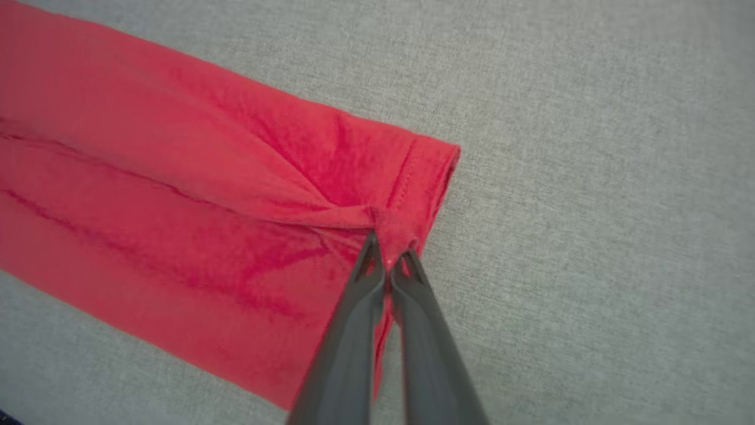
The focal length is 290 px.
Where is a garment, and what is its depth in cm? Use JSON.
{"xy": [200, 189], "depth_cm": 13.4}
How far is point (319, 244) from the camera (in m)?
0.135
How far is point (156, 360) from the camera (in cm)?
14.1
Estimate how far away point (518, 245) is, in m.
0.134
